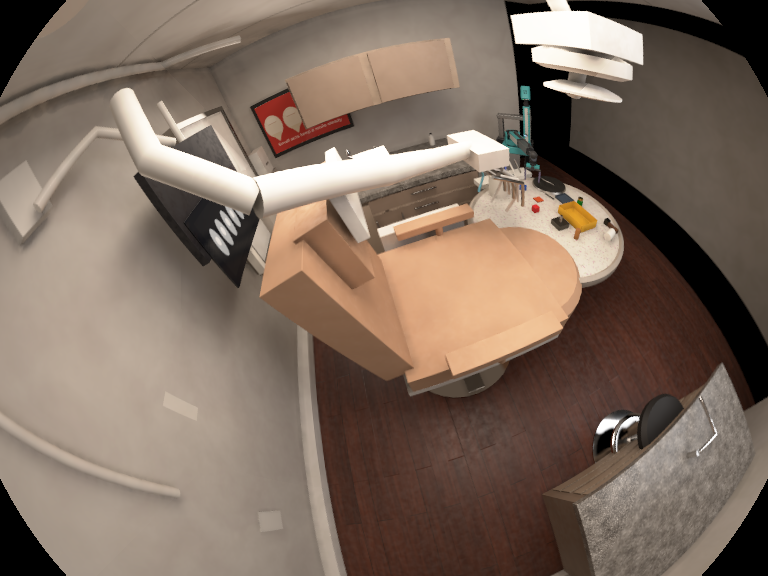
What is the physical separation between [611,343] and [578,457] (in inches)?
43.51

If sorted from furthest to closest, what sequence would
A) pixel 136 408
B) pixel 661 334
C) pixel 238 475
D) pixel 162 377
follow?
pixel 661 334, pixel 238 475, pixel 162 377, pixel 136 408

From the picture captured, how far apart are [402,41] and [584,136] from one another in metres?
4.28

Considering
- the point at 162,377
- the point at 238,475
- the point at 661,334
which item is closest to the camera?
the point at 162,377

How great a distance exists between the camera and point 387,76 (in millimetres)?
1689

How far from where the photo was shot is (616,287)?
202.7 centimetres

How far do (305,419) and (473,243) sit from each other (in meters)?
2.02

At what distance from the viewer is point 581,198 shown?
1797mm

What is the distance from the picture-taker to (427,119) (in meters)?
2.85

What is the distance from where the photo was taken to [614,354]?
1.65m

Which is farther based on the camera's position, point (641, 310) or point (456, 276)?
point (641, 310)

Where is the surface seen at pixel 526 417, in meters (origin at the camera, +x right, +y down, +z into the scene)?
(1.127, 1.024, 1.650)

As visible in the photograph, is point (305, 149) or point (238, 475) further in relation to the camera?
point (305, 149)

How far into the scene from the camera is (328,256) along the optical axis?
0.88 metres

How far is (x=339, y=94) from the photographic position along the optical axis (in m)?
1.74

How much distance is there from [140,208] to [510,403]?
286.9cm

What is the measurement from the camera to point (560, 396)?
164.9cm

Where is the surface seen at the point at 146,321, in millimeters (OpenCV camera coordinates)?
(-1155, 163, 873)

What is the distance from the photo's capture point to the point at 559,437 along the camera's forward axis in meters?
1.45

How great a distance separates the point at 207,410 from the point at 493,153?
2.17 m

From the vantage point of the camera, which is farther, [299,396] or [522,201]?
[299,396]

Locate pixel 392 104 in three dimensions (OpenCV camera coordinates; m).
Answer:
(0.105, -2.274, 2.643)

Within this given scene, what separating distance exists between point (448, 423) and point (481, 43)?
4.29 m
